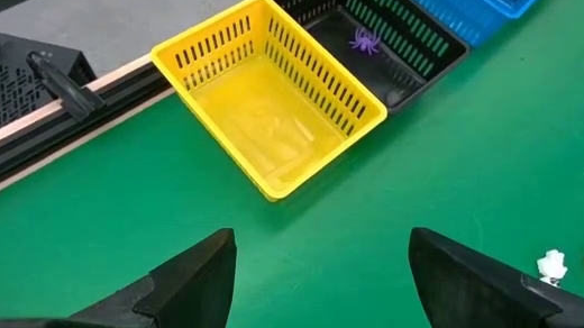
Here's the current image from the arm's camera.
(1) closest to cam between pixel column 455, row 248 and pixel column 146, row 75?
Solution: pixel column 455, row 248
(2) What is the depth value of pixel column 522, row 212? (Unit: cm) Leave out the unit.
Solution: 31.1
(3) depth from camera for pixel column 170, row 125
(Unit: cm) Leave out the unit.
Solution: 31.0
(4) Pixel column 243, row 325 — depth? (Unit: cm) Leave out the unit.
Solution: 24.7
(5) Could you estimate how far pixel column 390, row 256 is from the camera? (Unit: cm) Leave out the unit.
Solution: 28.1
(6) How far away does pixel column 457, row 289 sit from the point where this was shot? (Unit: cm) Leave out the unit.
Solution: 7.9
